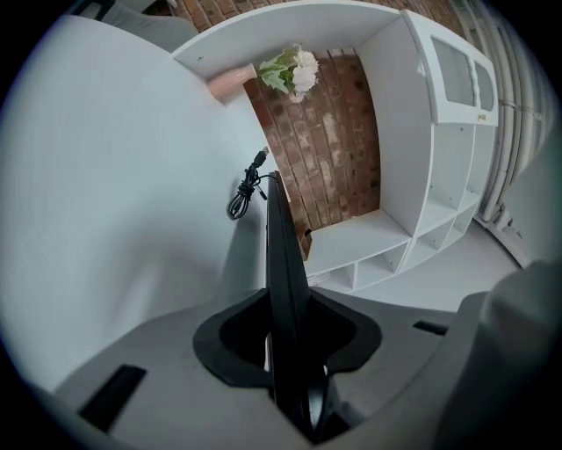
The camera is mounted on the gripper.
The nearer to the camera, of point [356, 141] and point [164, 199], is point [164, 199].
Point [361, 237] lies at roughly 51.3 centimeters from the camera.
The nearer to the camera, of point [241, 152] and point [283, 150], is point [241, 152].
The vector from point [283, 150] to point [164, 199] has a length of 50.2 centimeters.
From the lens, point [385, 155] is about 42.3 centimeters away.
